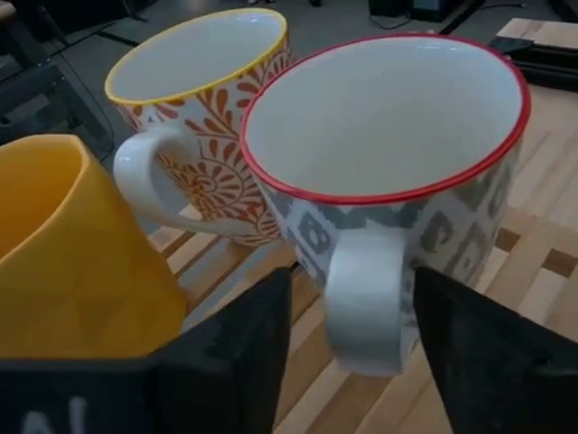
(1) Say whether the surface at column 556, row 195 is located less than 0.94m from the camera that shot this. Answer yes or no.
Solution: yes
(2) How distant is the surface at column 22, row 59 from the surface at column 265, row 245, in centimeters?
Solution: Around 254cm.
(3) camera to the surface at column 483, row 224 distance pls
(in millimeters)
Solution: Looks like 103mm.
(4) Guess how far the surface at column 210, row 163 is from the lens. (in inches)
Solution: Estimated at 7in.
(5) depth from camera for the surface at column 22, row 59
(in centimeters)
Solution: About 218cm from the camera.
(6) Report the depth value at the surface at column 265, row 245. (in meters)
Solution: Roughly 0.23m.
